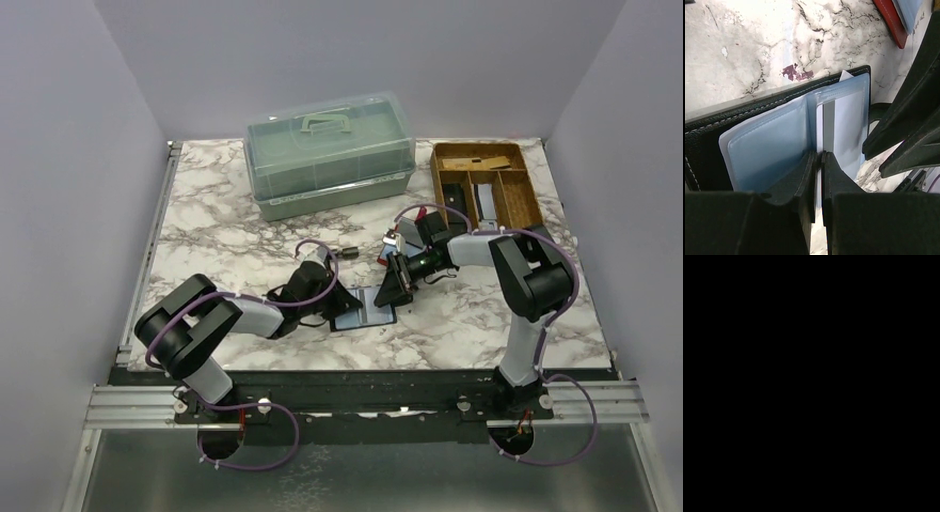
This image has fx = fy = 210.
Prompt: By how much should the gripper move forward to bring its tips level with the silvery grey credit card located at (846, 125)?
(A) 0.029 metres (B) 0.050 metres (C) 0.084 metres (D) 0.017 metres
Response: A

Prompt: How far apart are the fingertips and the card holder located at (695, 149)?
(A) 0.044 metres (B) 0.079 metres (C) 0.142 metres (D) 0.024 metres
Response: B

Prompt: Q: lateral offset of the silvery grey credit card located at (846, 125) from the end effector's fingertips.
(A) 0.020 metres left (B) 0.020 metres right
Response: B

